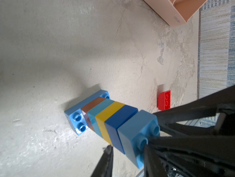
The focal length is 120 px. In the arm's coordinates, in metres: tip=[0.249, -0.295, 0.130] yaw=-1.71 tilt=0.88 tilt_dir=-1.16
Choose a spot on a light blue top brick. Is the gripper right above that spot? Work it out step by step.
Light blue top brick: pixel (135, 133)
Spot straight below the gripper: (130, 151)
Gap right in the picture ≈ 0.002 m
Gap up in the picture ≈ 0.013 m
Picture right, in the arm's axes = (cos(yaw), sin(yaw)) = (cos(-1.71), sin(-1.71)) = (-0.139, -0.990)
Picture up, in the arm's axes = (-sin(yaw), cos(yaw)) = (0.990, -0.139)
Move = gap right · picture right + gap up · picture up = 0.002 · (-0.139, -0.990) + 0.013 · (0.990, -0.139) = (0.013, -0.004) m
Goal = tip + move = (0.249, -0.295) + (0.013, -0.004) = (0.262, -0.299) m
Distance to move = √(0.013² + (-0.004)²) = 0.014 m
Lined up (within 0.02 m)? 0.014 < 0.02, so yes
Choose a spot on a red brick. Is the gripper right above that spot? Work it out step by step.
Red brick: pixel (164, 100)
Spot straight below the gripper: (130, 151)
Gap right in the picture ≈ 0.215 m
Gap up in the picture ≈ -0.004 m
Picture right, in the arm's axes = (cos(yaw), sin(yaw)) = (cos(-1.71), sin(-1.71)) = (-0.139, -0.990)
Picture up, in the arm's axes = (-sin(yaw), cos(yaw)) = (0.990, -0.139)
Move = gap right · picture right + gap up · picture up = 0.215 · (-0.139, -0.990) + (-0.004) · (0.990, -0.139) = (-0.034, -0.212) m
Goal = tip + move = (0.249, -0.295) + (-0.034, -0.212) = (0.215, -0.507) m
Distance to move = √((-0.034)² + (-0.212)²) = 0.215 m
Lined up (within 0.02 m)? 0.215 ≥ 0.02, so no
